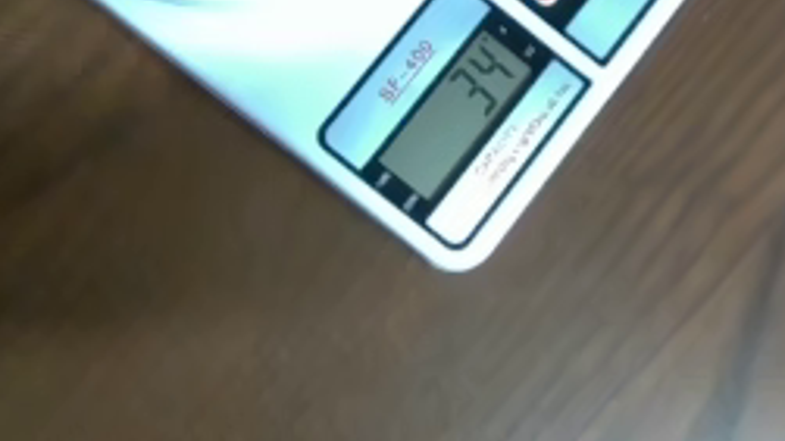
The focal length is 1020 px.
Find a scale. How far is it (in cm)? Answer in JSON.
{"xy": [414, 14], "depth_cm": 30.8}
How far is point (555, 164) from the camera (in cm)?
32.4
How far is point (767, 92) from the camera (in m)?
0.332
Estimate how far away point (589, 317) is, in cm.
31.6
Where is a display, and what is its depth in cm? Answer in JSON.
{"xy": [464, 107], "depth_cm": 30.7}
